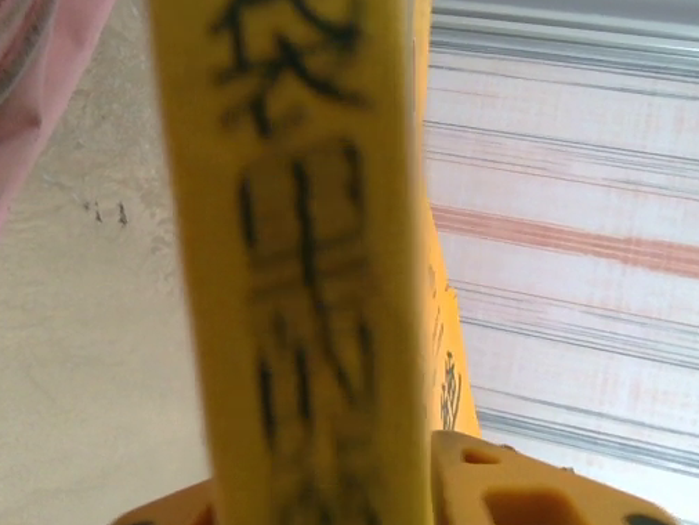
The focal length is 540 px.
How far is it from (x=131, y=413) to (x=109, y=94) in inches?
6.69

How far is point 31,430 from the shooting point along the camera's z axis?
0.766ft

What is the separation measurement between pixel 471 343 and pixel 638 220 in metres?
0.241

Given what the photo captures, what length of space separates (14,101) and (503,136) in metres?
0.571

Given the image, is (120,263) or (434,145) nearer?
(120,263)

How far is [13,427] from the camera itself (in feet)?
0.735

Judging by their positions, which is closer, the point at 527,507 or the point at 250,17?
the point at 250,17

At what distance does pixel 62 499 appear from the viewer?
0.856 ft

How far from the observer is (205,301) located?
0.155 ft

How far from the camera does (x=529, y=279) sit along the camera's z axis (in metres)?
0.628

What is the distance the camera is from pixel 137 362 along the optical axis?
298 millimetres

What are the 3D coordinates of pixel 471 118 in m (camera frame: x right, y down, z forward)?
(0.152, -0.179, 0.661)

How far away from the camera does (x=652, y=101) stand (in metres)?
0.611

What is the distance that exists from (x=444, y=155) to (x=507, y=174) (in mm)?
82

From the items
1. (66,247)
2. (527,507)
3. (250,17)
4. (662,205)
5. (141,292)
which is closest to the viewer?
(250,17)

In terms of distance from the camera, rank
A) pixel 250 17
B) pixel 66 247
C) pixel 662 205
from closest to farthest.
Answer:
pixel 250 17
pixel 66 247
pixel 662 205

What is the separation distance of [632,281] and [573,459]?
0.214 m

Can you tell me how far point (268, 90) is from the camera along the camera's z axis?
4.5 centimetres

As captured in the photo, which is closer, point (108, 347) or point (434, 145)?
point (108, 347)

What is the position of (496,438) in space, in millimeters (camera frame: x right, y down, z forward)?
(172, 205, 619)

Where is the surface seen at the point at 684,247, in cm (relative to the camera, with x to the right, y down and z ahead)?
(38.2, -1.7, 59.1)

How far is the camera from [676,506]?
56.7 centimetres

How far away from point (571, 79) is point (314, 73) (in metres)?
0.682
